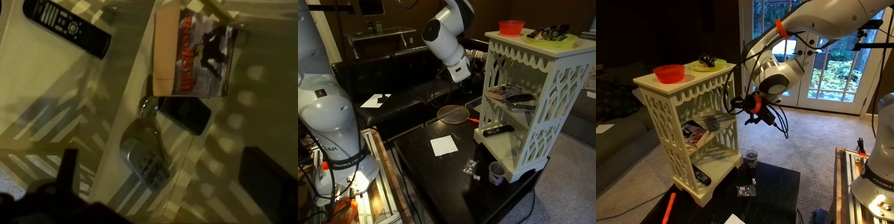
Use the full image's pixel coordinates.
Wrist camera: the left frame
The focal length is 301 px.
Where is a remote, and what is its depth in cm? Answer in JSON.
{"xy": [65, 26], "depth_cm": 62.2}
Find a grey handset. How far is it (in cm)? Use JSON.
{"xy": [145, 162], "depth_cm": 43.7}
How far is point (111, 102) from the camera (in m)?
0.703
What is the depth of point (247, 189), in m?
0.154
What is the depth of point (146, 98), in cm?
41.7
